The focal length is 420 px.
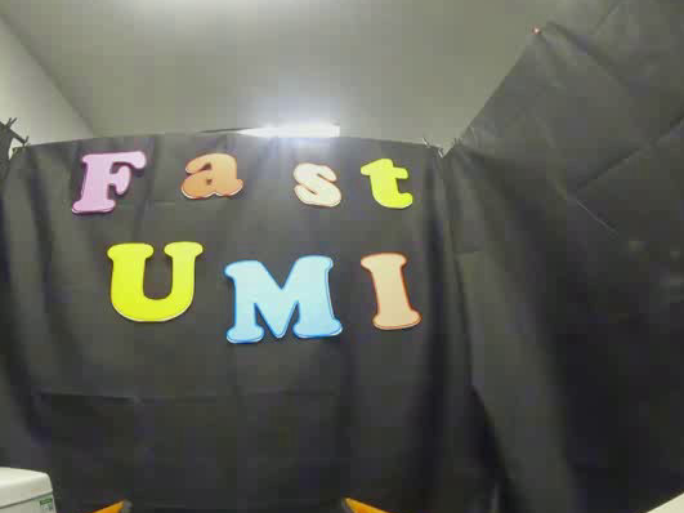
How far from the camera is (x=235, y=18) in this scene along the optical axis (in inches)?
103.11

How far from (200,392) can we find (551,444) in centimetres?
99.6

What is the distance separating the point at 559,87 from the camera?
1.094 metres

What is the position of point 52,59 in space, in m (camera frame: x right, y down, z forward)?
(-2.380, -2.238, 2.774)

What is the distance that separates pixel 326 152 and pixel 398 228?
565mm

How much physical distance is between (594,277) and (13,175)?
2.249 m

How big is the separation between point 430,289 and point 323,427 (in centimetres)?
66.6

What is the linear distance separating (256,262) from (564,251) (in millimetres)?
992

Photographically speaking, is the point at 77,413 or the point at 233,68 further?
the point at 233,68

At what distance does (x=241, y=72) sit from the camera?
3.020 metres

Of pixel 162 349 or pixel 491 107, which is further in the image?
pixel 491 107

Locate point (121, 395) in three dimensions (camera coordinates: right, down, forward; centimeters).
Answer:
(-64.7, 46.1, 106.3)

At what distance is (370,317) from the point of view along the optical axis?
137.7 centimetres

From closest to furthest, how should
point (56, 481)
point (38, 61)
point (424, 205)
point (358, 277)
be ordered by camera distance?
1. point (56, 481)
2. point (358, 277)
3. point (424, 205)
4. point (38, 61)

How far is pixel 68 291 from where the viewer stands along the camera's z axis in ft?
4.005

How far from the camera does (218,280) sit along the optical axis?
1.380 meters

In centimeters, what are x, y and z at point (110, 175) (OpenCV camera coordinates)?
(-98.1, -45.0, 163.4)

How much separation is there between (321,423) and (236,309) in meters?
0.494

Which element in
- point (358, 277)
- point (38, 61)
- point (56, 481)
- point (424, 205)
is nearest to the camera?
point (56, 481)

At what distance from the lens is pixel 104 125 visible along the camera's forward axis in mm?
3450

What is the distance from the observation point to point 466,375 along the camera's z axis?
122.4 centimetres

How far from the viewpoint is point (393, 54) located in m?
2.825

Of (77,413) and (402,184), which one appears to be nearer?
(77,413)
